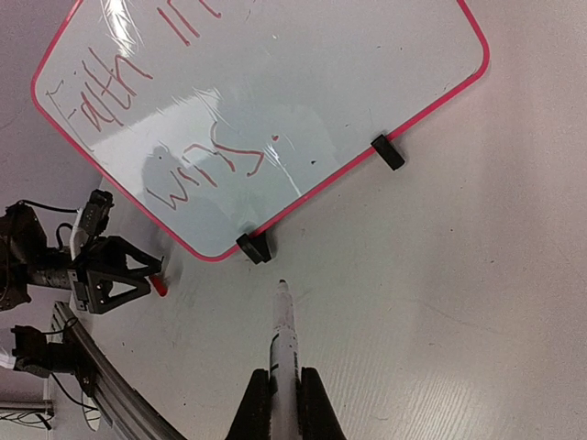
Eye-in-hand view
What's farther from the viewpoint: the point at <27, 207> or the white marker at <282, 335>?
The point at <27, 207>.
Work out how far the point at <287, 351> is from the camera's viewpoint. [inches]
3.8 in.
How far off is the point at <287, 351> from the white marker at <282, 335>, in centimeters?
0.9 cm.
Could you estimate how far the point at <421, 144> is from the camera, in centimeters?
25.9 cm.
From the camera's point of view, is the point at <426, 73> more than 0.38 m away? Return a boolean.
False
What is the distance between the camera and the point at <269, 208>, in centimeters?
29.4 cm.
